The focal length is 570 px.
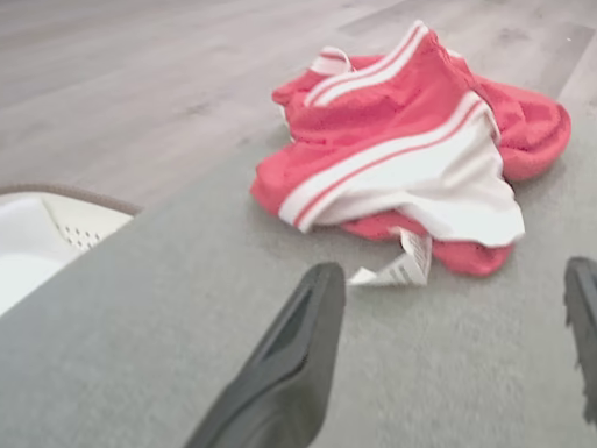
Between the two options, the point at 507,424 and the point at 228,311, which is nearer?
the point at 507,424

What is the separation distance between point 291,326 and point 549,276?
0.22 metres

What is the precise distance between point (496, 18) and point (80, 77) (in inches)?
58.85

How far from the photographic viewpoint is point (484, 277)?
27.3 cm

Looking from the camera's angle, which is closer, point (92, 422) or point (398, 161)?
point (92, 422)

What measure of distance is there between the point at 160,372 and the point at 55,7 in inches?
70.77

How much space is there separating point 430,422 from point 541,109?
0.25m

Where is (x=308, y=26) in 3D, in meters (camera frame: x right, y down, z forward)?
(0.036, -0.616, 1.826)

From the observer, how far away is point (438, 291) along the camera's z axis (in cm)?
26.7

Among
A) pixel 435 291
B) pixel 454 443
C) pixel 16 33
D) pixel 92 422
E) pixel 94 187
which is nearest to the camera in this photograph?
pixel 454 443

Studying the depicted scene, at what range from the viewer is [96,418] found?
9.19 inches

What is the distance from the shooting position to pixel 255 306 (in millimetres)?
271

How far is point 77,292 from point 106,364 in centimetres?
5.1

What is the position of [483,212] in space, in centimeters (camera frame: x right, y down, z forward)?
(9.1, -0.6, 27.4)

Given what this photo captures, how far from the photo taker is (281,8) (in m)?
1.95

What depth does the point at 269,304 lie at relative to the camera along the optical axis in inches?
10.68

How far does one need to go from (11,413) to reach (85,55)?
56.15 inches

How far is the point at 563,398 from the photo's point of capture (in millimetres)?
214

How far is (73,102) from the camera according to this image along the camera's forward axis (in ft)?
4.28

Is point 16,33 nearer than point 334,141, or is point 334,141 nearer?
point 334,141

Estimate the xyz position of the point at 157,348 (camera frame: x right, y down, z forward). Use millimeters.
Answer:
(-56, 52, 257)

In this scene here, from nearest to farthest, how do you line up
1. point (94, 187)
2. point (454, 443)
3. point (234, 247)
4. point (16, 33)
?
1. point (454, 443)
2. point (234, 247)
3. point (94, 187)
4. point (16, 33)

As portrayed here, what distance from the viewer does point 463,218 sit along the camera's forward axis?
10.60 inches
